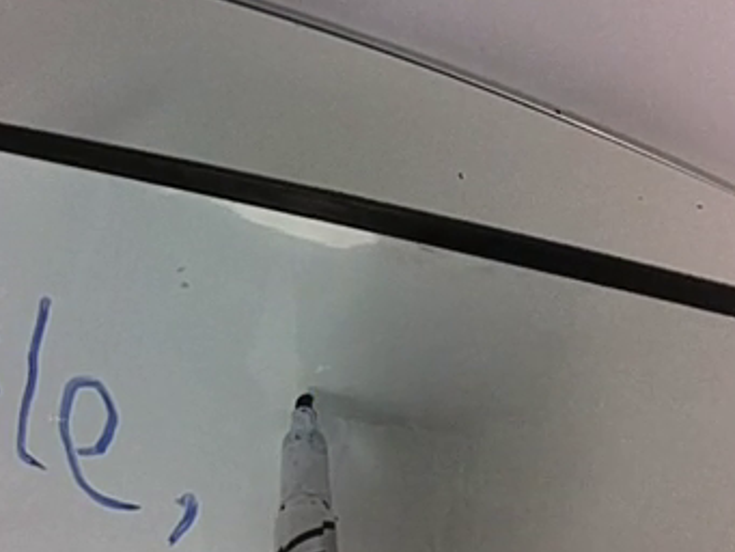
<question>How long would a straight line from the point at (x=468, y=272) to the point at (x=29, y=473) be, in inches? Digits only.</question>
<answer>4.5</answer>
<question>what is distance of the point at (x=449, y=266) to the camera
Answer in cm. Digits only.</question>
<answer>14.3</answer>
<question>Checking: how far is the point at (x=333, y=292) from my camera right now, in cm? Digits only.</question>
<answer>14.7</answer>
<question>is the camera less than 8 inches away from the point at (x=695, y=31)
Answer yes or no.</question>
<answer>no</answer>
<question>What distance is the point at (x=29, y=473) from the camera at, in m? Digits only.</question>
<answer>0.162</answer>
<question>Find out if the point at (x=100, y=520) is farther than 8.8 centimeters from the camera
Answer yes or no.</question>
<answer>yes</answer>
